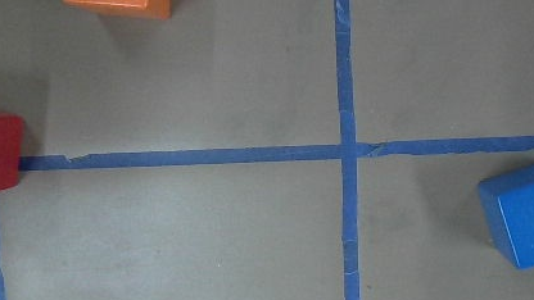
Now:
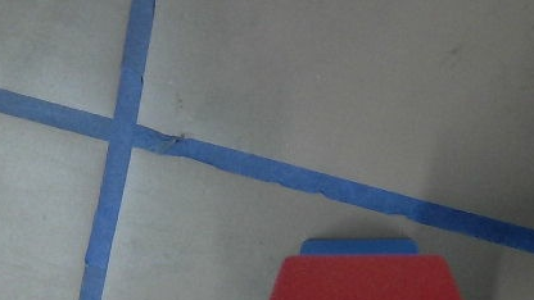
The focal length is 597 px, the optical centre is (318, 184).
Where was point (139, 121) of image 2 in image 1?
[357, 140]
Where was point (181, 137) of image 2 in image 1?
[386, 142]
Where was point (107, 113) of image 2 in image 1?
[336, 142]
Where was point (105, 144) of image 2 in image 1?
[339, 161]
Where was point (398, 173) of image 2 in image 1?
[523, 123]
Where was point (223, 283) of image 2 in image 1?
[434, 227]
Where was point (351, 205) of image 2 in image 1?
[500, 152]
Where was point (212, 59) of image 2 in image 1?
[393, 89]
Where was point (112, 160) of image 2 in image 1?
[346, 170]
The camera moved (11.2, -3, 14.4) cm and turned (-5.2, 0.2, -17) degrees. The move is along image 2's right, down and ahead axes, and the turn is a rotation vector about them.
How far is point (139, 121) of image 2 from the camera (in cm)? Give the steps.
Match in image 1: (357, 140)
Lens distortion: small
Corrected for the turn = (357, 140) rotated by (5.2, -0.2, 17) degrees = (375, 99)
Shift in x = 375 − 139 = 236 px
Pixels from centre = 375 − 318 = 57 px
Depth = (focal length × move right − pixels from centre × move ahead) / shift = (597 × 11.2 − 57 × 14.4) / 236 = (6686.4 − 820.8) / 236 = 5865.6 / 236 = 24.9 cm
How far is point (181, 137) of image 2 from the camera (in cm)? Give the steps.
Match in image 1: (386, 142)
Lens distortion: small
Corrected for the turn = (386, 142) rotated by (5.2, -0.2, 17) degrees = (402, 110)
Shift in x = 402 − 181 = 221 px
Pixels from centre = 402 − 318 = 84 px
Depth = (focal length × move right − pixels from centre × move ahead) / shift = (597 × 11.2 − 84 × 14.4) / 221 = (6686.4 − 1209.6) / 221 = 5476.8 / 221 = 24.8 cm
